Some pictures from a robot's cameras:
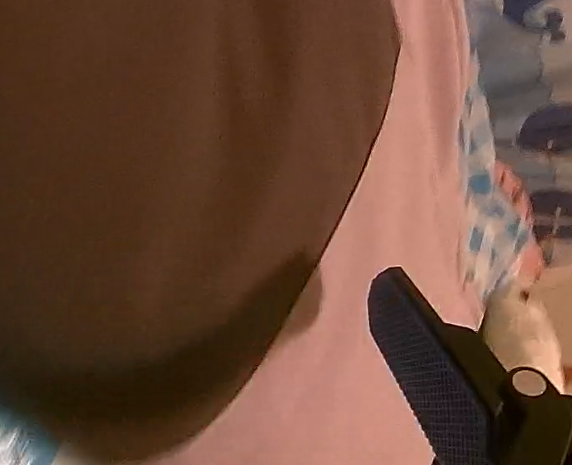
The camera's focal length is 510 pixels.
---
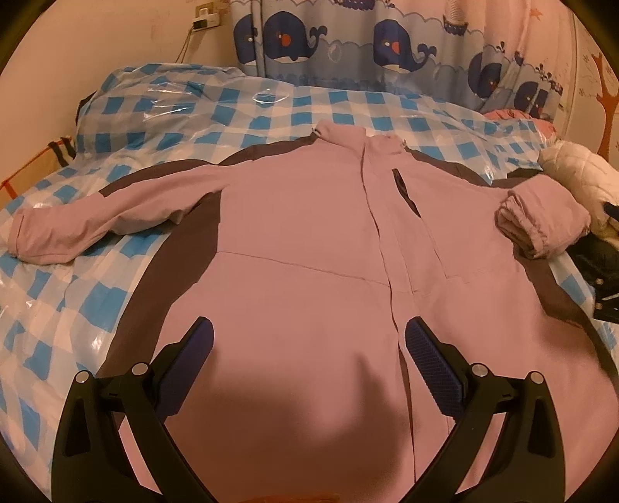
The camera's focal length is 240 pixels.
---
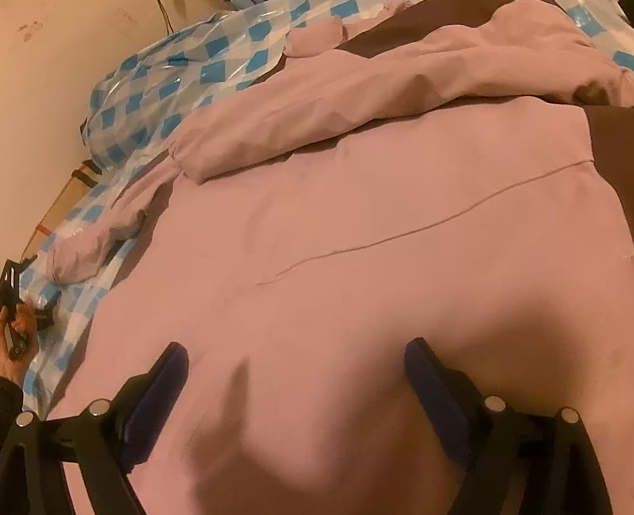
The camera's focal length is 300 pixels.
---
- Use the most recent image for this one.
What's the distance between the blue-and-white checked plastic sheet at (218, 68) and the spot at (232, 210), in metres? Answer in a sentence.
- The distance of the blue-and-white checked plastic sheet at (218, 68) from the spot at (232, 210) is about 0.51 m.
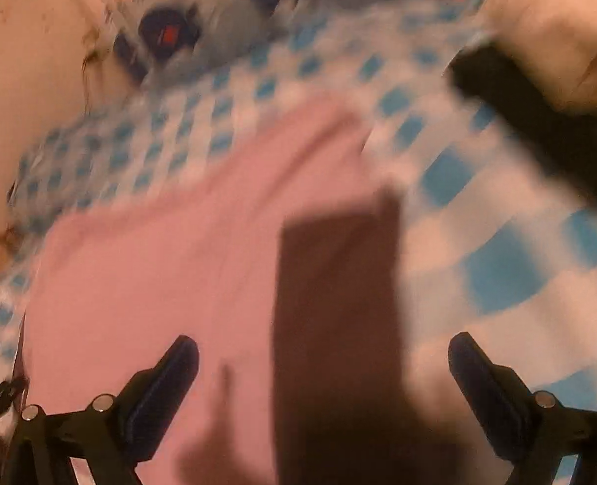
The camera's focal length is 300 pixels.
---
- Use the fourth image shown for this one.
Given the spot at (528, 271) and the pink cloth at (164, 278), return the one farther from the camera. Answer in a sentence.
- In terms of distance to the camera, between the spot at (528, 271) and the pink cloth at (164, 278) the larger belongs to the pink cloth at (164, 278).
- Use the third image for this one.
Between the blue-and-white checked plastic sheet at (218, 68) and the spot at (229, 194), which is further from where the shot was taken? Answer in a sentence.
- Comparing the blue-and-white checked plastic sheet at (218, 68) and the spot at (229, 194), the more distant object is the blue-and-white checked plastic sheet at (218, 68).
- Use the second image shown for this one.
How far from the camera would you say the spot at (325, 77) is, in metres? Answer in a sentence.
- By my estimate, the spot at (325, 77) is 0.72 m from the camera.
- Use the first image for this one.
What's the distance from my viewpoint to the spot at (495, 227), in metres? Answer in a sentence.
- By my estimate, the spot at (495, 227) is 1.23 m from the camera.
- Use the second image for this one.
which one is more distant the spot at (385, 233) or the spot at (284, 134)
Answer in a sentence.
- Of the spot at (385, 233) and the spot at (284, 134), the one sitting further away is the spot at (284, 134).
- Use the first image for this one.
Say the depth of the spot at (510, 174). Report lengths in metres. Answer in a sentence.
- By my estimate, the spot at (510, 174) is 1.38 m from the camera.
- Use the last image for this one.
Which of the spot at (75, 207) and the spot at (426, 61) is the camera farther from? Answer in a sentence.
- Of the spot at (75, 207) and the spot at (426, 61), the one with the larger depth is the spot at (75, 207).
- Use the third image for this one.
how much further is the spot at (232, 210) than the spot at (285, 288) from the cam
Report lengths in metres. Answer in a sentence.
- Relative to the camera, the spot at (232, 210) is deeper than the spot at (285, 288) by 0.08 m.
